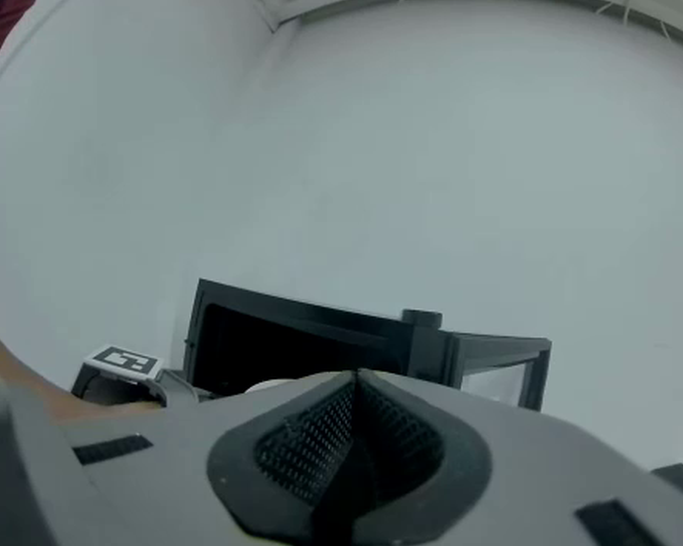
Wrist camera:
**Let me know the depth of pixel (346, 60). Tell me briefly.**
That's 0.927 meters.

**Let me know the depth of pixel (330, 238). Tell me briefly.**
That's 0.765 meters.

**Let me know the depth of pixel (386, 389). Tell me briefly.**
That's 0.092 meters.

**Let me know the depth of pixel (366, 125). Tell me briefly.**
That's 0.803 meters.

